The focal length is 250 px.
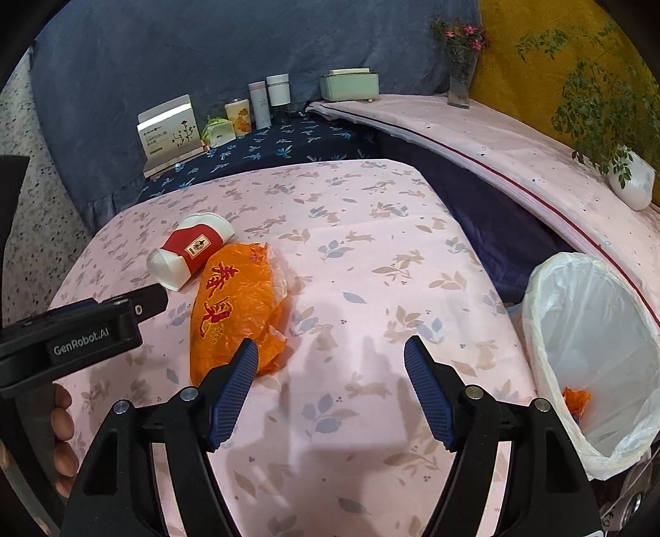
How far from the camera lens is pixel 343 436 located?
0.442ft

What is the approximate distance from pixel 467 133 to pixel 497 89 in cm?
64.1

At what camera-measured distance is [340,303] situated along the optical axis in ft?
0.676

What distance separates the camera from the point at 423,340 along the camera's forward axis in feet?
0.573

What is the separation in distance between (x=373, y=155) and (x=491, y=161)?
46.1 centimetres

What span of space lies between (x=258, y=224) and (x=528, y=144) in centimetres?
66.4

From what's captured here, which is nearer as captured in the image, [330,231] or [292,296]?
[292,296]

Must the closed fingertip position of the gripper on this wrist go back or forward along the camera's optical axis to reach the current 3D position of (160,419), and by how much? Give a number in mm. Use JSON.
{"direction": "back", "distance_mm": 67}

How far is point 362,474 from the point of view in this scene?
0.117 metres

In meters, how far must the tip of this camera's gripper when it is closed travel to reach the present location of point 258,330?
0.058

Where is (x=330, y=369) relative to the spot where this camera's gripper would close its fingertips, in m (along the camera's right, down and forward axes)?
(-0.002, 0.026, 0.038)

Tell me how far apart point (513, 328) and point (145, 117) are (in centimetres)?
106.6

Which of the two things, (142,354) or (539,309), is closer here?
(539,309)

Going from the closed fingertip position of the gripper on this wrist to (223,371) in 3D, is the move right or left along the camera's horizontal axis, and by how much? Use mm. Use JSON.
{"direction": "left", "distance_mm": 42}

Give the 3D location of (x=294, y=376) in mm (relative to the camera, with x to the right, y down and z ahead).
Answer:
(-25, 68, 166)

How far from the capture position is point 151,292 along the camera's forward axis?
0.413 ft

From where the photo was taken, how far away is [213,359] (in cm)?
15.4

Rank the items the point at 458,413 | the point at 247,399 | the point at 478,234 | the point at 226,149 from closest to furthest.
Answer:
the point at 458,413 → the point at 247,399 → the point at 478,234 → the point at 226,149

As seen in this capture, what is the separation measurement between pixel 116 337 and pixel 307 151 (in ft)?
2.157

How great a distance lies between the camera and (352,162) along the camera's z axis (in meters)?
0.411

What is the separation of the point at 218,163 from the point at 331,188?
42.0 cm

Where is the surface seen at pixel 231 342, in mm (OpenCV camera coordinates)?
(-66, 42, 155)

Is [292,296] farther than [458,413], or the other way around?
[292,296]

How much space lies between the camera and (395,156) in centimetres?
70.0

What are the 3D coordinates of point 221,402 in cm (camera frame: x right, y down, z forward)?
(-3.6, 4.1, 7.2)

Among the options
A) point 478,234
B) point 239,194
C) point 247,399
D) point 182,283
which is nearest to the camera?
point 247,399

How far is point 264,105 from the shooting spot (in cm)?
75.5
